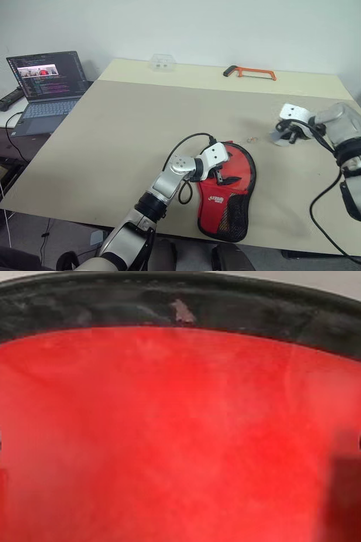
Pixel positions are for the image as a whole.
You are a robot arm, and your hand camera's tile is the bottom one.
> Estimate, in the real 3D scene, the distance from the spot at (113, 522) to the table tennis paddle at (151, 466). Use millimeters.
14mm.
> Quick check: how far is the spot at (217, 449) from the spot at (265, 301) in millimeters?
39mm.
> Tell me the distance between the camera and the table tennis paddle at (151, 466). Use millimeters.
111mm.
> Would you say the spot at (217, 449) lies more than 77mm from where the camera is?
Yes.
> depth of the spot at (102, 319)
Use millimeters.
130mm.
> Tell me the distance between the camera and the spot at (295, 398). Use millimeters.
120mm.
